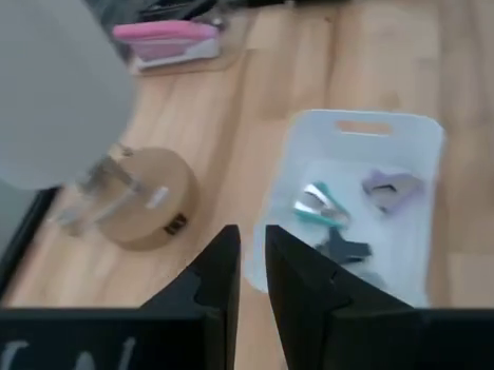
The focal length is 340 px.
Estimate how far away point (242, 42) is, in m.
0.597
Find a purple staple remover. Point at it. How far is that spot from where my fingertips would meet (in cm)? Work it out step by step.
Where the fingertips would meet: at (254, 243), depth ≈ 11.0 cm
Purple staple remover: at (392, 189), depth ≈ 36.1 cm
Forward = object depth − fingertip depth = 36.1 − 11.0 = 25.1 cm
Right of the fingertips ≈ 17.0 cm
Down from the fingertips ≈ -1.3 cm
Straight-line distance = √(forward² + right² + down²) = √(25.1² + 17.0² + (-1.3)²) = 30.3 cm
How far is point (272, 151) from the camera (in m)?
0.457
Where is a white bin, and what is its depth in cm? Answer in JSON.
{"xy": [333, 150], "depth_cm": 39.4}
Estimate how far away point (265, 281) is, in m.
0.291
